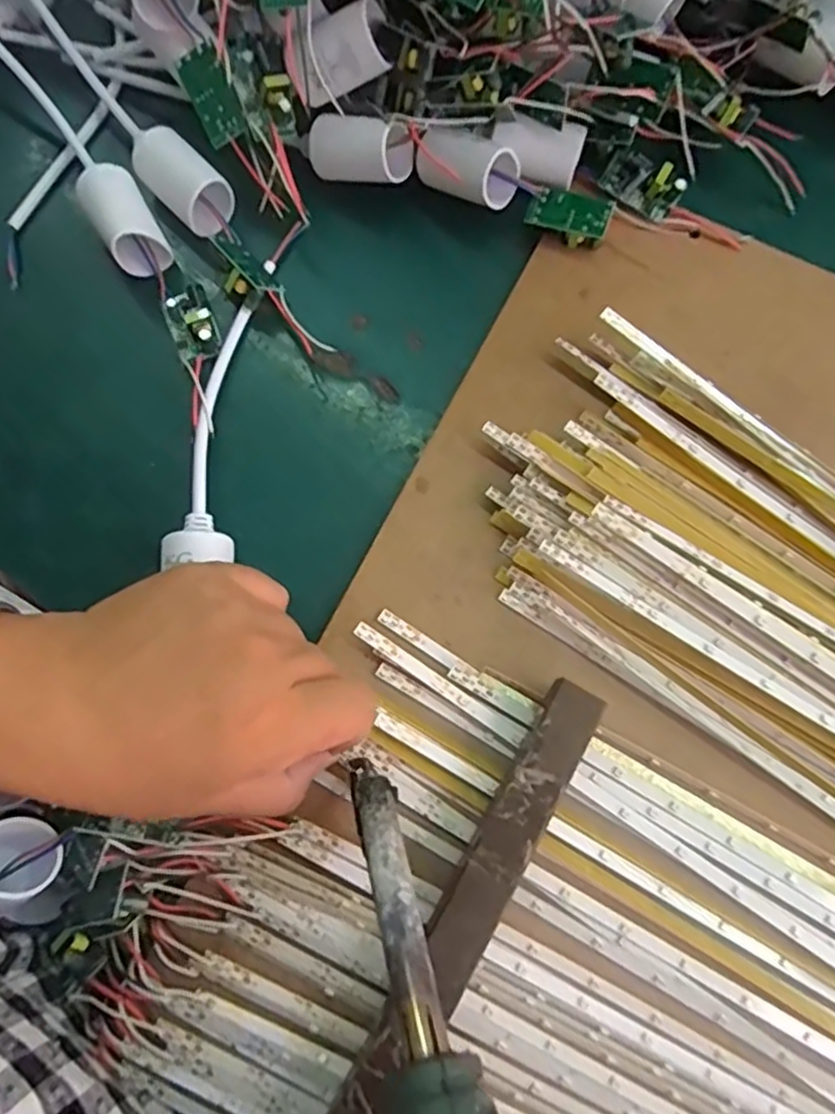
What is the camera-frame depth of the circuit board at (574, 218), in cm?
32.1
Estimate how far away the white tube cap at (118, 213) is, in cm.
31.1
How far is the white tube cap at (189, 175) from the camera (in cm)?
31.6
